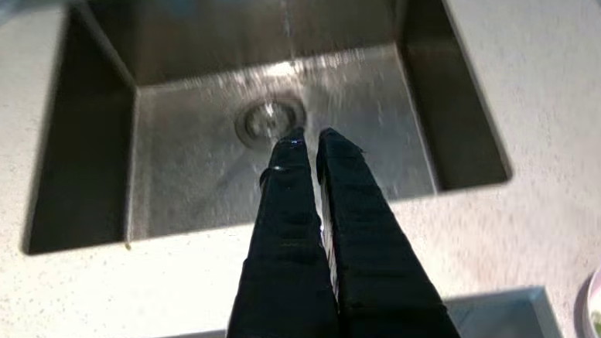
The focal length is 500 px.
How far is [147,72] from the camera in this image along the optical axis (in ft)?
2.657

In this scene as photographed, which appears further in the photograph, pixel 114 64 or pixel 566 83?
pixel 114 64

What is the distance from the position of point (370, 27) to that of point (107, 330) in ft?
1.905

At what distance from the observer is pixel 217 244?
0.469m

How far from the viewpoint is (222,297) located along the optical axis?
443mm

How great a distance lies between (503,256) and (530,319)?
10.0 cm

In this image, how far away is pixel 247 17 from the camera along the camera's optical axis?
746 millimetres

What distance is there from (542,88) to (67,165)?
54.8 cm

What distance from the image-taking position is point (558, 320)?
409mm

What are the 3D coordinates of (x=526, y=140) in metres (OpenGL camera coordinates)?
(0.218, 0.028, -0.491)

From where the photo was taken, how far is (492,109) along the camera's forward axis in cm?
51.3

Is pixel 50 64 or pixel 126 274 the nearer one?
pixel 126 274

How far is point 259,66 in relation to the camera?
2.726 feet

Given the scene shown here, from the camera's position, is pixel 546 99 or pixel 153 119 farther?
pixel 153 119

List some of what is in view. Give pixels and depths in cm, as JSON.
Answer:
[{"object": "white counter", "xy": [589, 120], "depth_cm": 49.4}]

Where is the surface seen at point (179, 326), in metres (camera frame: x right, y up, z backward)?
(-0.108, -0.139, -0.434)

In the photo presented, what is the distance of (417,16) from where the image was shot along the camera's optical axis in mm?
709

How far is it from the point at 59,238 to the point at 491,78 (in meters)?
0.509
